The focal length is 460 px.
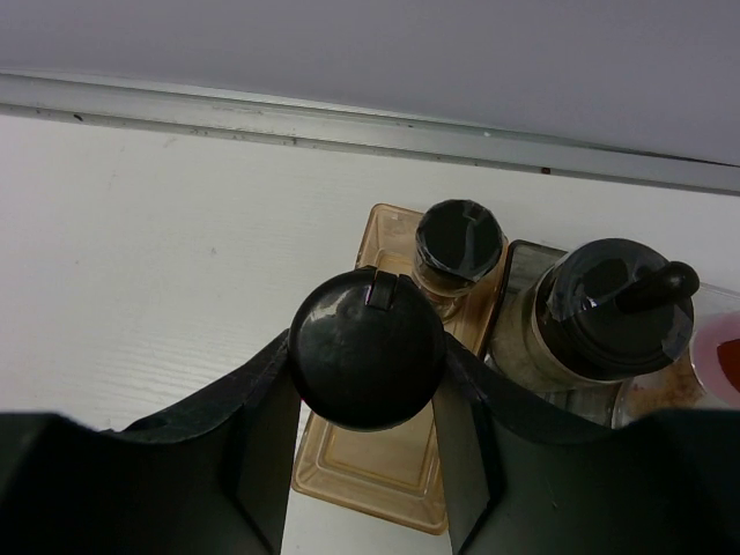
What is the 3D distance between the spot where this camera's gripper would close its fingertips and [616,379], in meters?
0.124

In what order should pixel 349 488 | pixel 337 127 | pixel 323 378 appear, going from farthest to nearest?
pixel 337 127 → pixel 349 488 → pixel 323 378

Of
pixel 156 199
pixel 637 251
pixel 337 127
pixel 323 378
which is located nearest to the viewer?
pixel 323 378

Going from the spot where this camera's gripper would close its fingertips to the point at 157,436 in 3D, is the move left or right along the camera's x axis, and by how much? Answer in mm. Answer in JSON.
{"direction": "left", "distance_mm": 29}

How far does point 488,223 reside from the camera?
213mm

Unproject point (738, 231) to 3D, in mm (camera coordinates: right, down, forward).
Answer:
(269, -32, 325)

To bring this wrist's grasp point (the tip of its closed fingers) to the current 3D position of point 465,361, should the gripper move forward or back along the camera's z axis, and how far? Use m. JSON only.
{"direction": "back", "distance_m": 0.039}

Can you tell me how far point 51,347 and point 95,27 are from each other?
22.3cm

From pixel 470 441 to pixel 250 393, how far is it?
0.044m

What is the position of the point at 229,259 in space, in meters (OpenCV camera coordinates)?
(-0.097, -0.012, 0.323)

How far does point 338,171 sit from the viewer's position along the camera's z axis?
342 millimetres

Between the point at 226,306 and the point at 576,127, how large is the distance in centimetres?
29.2

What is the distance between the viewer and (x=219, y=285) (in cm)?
31.7

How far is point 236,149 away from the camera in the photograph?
0.347 meters

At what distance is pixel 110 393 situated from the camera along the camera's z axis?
11.67 inches

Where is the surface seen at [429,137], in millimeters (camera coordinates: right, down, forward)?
(51, -111, 363)

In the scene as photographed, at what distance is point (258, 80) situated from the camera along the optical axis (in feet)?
1.137

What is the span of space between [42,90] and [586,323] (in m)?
0.438

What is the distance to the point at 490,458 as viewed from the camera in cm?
7.1

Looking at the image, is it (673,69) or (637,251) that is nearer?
(637,251)

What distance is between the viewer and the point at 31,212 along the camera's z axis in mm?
334

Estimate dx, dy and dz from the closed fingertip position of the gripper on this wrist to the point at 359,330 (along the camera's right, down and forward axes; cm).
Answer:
(-0.2, -0.6, -2.5)

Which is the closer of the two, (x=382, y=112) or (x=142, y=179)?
(x=142, y=179)

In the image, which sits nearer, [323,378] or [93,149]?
[323,378]

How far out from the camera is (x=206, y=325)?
0.309 m

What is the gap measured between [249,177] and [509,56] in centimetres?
19.7

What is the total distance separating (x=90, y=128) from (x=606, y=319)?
380mm
